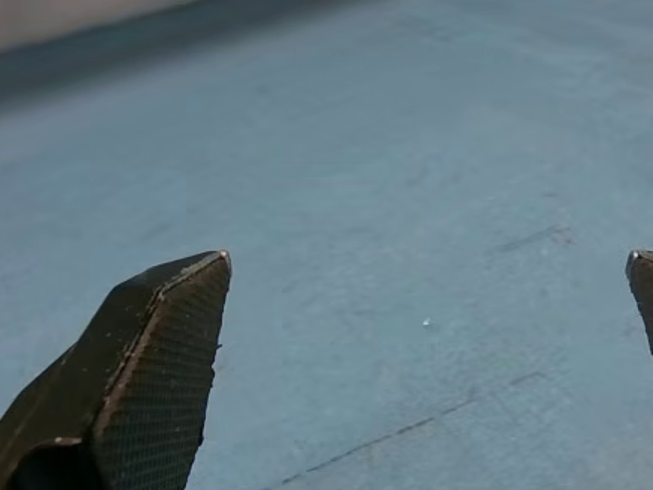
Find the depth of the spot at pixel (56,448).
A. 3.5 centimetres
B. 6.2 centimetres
B.

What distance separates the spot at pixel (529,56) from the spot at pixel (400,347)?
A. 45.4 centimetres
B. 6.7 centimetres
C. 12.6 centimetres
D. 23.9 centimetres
D.

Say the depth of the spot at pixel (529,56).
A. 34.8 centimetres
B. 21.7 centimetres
A.

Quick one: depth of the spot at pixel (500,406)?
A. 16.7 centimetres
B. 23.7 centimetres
A.

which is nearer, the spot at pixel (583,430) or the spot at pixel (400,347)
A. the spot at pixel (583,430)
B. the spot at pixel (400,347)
A.

